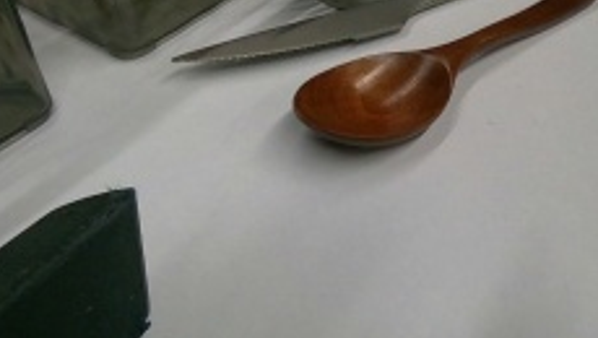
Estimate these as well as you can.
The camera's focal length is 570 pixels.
**Is point x=484, y=149 nearer to the point the photo was taken from than point x=479, y=308?
(A) Yes
(B) No**
B

**Which of the two, point x=276, y=27 or point x=555, y=297, is further from the camera?
(A) point x=555, y=297
(B) point x=276, y=27**
B

**closest to cam between point x=180, y=22 and point x=32, y=144?
(A) point x=32, y=144
(B) point x=180, y=22**
A

**What's the distance from my viewpoint to point x=300, y=235?
(A) 12.2 cm
(B) 34.8 cm
(C) 17.3 cm
(D) 24.6 cm**
C

**What's the straight distance from point x=484, y=149 over to point x=32, y=144?
(A) 15.5 cm
(B) 7.6 cm**
A

